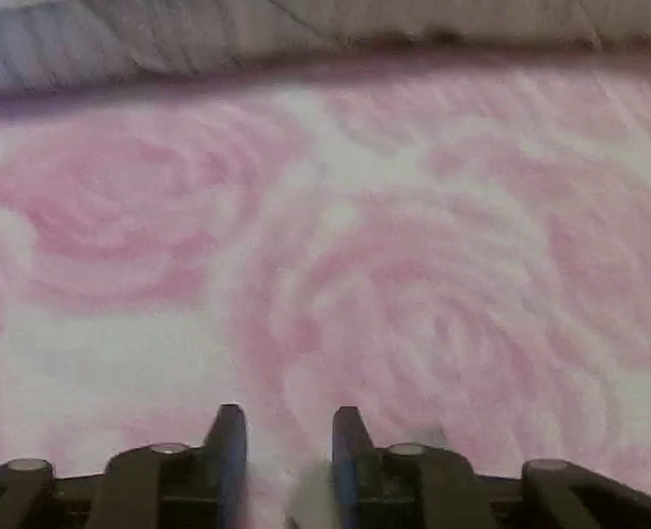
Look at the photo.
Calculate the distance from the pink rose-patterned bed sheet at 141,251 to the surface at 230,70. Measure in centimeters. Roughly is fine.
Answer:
Just about 13 cm.
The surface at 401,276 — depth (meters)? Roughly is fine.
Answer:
Somewhere near 0.23 m.
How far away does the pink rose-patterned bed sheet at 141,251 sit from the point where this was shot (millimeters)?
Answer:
Roughly 225 mm from the viewpoint.
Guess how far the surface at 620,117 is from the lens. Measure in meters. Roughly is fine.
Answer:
It's 0.34 m away.
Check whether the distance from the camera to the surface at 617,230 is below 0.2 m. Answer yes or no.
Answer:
no
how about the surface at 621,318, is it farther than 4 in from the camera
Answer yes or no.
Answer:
yes
